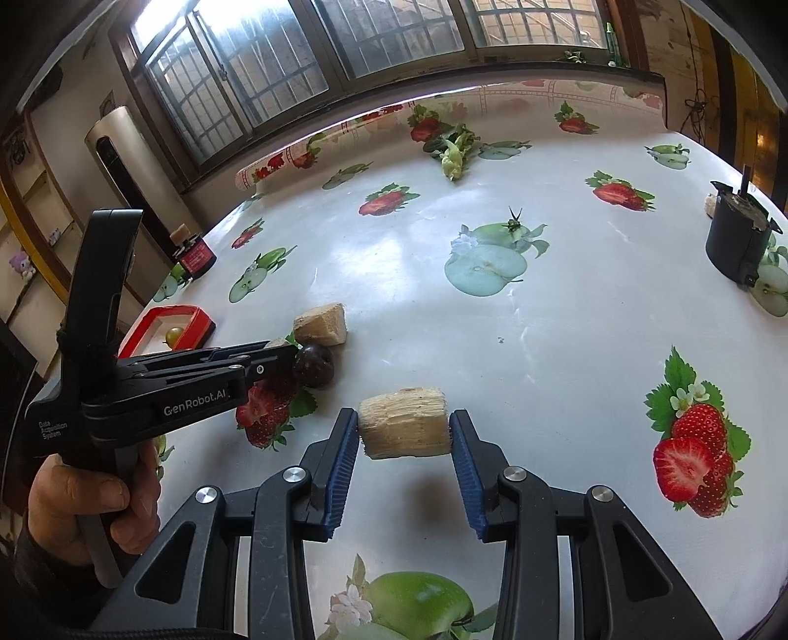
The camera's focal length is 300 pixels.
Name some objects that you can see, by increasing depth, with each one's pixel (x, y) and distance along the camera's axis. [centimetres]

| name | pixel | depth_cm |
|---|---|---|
| red tray | [147, 337] | 34.8 |
| black cylindrical container | [193, 254] | 39.4 |

